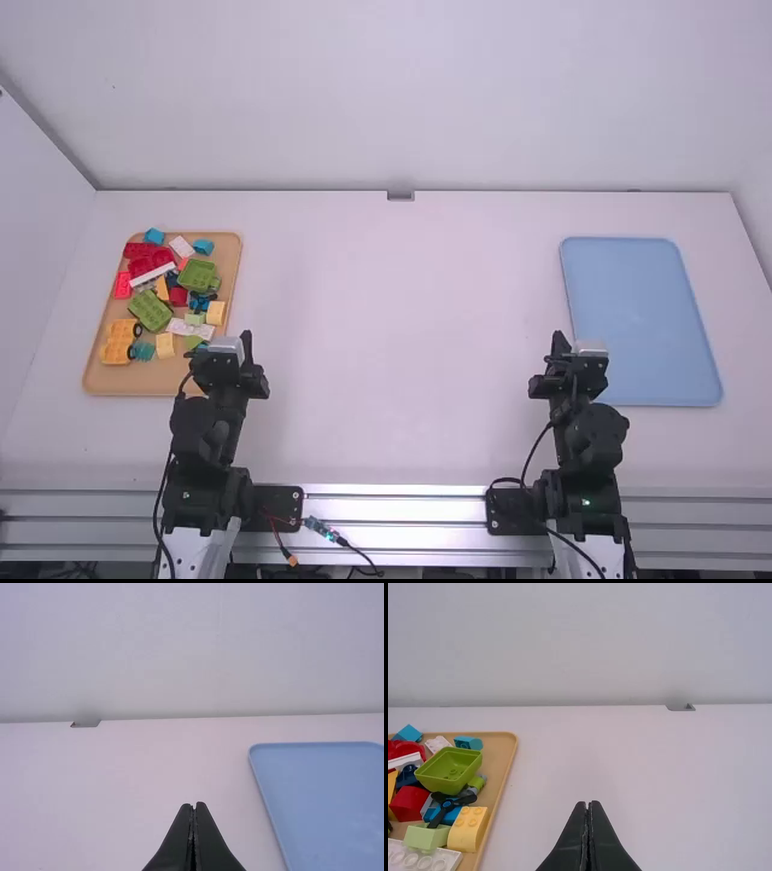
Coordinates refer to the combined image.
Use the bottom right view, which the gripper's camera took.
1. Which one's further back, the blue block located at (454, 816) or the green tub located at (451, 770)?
The green tub.
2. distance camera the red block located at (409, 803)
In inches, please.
11.3 inches.
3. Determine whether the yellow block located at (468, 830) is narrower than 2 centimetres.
No.
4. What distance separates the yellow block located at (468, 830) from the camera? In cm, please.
26.6 centimetres.
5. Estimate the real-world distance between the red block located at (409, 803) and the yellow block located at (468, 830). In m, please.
0.090 metres.
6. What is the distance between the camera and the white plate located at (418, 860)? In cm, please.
24.0 centimetres.
